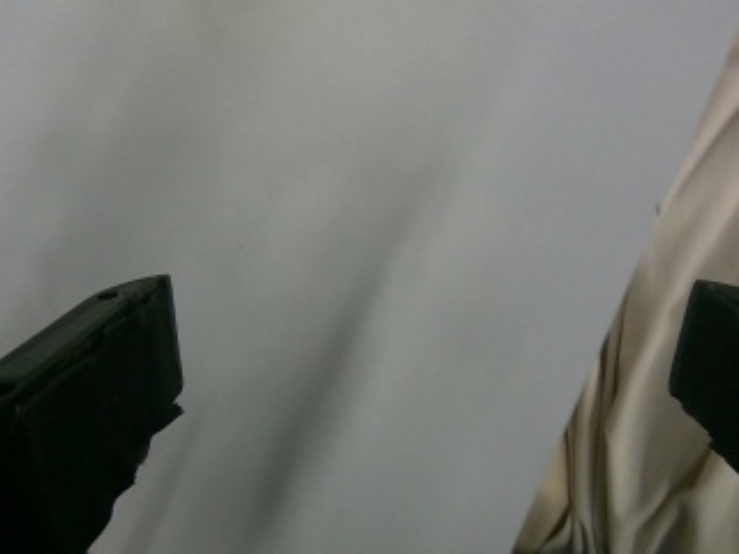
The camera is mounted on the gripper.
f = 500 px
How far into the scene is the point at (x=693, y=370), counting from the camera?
3.3 in

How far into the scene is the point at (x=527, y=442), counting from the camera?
8.1 in

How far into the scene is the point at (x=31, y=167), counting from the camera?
6.7 in

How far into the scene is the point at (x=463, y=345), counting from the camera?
7.8 in

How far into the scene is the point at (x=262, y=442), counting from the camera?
7.4 in

